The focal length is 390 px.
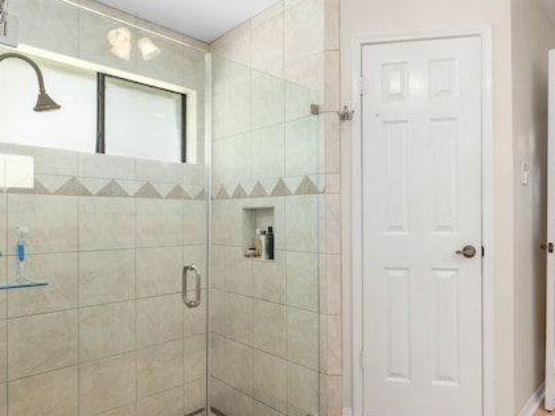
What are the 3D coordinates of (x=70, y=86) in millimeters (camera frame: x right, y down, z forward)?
(-1103, -652, 2303)

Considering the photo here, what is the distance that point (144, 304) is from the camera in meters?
2.37

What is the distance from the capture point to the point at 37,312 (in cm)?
203

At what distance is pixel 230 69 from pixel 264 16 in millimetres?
649

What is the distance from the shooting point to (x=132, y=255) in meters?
2.33

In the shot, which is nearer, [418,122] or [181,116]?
[418,122]

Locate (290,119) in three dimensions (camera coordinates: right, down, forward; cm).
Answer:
(8, -51, 232)

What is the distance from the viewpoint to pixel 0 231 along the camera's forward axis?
5.77ft

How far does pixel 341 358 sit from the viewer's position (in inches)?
85.9

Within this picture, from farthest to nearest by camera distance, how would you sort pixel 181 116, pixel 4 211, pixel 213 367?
pixel 181 116
pixel 213 367
pixel 4 211

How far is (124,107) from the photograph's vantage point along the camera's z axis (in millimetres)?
2512

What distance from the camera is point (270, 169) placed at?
237cm

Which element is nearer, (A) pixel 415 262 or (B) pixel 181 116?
(A) pixel 415 262

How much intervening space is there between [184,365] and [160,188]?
1070 mm

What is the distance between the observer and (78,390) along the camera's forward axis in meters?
2.16

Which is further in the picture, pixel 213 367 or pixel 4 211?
pixel 213 367

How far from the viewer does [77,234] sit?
2.14 meters

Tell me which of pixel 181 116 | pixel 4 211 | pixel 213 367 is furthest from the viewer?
pixel 181 116

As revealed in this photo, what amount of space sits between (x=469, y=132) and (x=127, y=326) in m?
2.18

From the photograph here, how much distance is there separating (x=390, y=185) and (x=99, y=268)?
1643 mm

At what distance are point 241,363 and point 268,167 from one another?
3.86 ft

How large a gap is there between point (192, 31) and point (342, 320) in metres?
2.31

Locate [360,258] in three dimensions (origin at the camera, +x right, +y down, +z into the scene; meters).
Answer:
(0.47, 0.29, 2.18)
